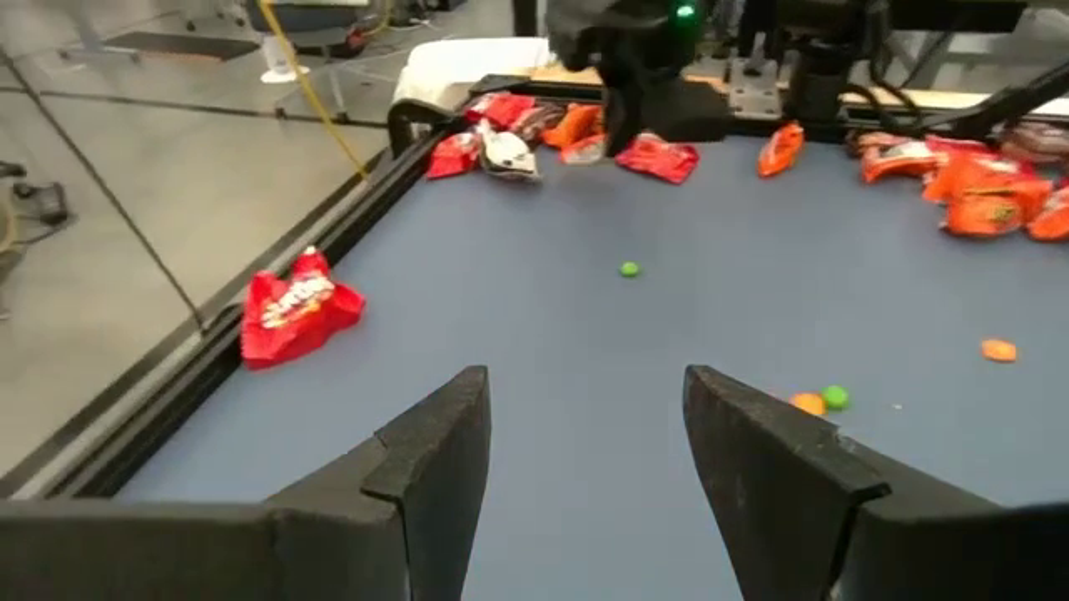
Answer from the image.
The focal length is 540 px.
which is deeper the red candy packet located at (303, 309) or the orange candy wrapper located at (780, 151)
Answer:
orange candy wrapper
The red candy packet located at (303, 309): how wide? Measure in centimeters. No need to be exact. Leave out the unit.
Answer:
7
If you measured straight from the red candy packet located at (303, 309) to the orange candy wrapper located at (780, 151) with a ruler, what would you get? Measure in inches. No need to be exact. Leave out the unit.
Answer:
17
